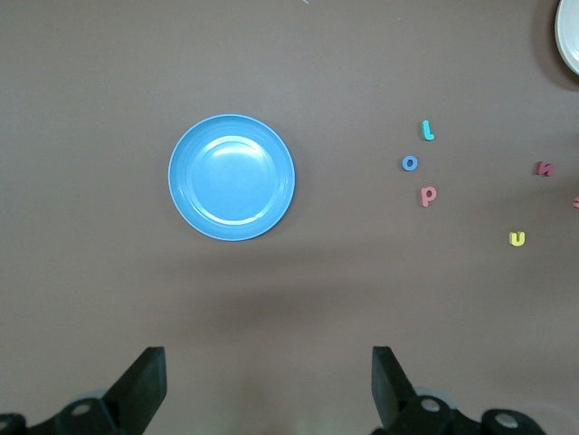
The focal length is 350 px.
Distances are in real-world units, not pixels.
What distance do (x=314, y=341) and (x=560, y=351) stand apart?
0.461m

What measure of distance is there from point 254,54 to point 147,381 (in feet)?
1.717

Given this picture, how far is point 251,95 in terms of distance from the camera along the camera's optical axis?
0.554 metres

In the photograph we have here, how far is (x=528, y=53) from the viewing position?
22.15 inches

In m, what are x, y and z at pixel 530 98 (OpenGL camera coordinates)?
(0.394, 0.203, -0.574)

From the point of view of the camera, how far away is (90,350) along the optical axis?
0.600 meters

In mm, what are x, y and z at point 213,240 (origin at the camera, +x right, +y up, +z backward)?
(-130, -32, -584)

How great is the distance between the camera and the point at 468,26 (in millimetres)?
552

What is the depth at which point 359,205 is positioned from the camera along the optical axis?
58.8 centimetres

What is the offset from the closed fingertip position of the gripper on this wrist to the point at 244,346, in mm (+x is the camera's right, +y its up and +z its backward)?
(-73, -156, -448)

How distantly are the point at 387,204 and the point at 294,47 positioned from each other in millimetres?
293

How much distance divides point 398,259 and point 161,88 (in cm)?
47.8

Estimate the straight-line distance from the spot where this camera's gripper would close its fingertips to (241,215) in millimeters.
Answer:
422

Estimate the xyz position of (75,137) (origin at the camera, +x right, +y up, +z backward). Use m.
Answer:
(-0.342, 0.133, -0.549)

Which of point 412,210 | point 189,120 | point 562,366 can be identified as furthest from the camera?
point 562,366

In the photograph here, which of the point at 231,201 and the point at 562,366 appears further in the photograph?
the point at 562,366

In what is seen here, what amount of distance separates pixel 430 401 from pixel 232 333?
0.542m

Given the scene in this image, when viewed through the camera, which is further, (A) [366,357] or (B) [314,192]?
(A) [366,357]

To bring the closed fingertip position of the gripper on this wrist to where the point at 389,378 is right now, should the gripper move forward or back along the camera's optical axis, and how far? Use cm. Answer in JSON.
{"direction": "back", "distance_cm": 4.2}

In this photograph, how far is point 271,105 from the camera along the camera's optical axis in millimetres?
558

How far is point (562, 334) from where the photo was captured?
64.0 centimetres

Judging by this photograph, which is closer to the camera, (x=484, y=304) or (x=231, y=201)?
(x=231, y=201)

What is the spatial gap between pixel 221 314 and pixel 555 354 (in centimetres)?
61.9

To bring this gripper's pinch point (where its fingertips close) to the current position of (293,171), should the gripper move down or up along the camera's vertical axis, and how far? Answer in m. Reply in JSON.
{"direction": "up", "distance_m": 0.140}

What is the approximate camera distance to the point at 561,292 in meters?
0.628

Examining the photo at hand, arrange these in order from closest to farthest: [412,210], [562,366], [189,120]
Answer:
[189,120]
[412,210]
[562,366]

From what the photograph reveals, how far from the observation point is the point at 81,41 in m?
0.529
